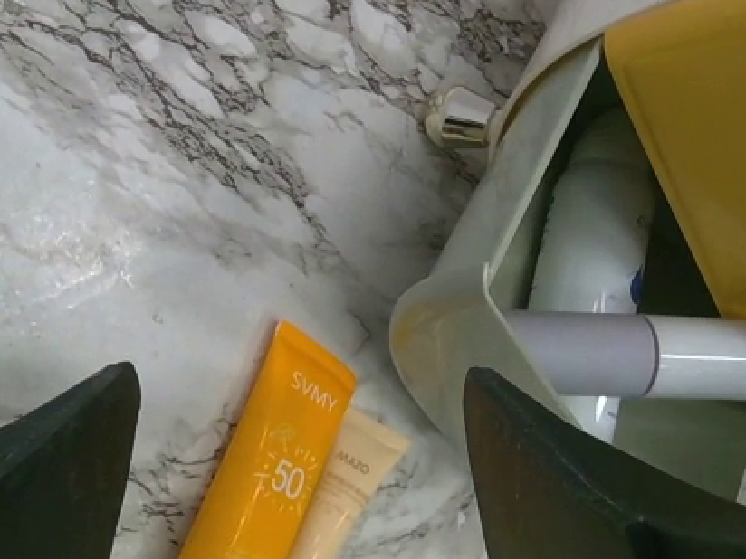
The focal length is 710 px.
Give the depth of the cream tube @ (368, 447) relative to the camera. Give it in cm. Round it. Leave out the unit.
26
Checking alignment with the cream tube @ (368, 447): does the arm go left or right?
right
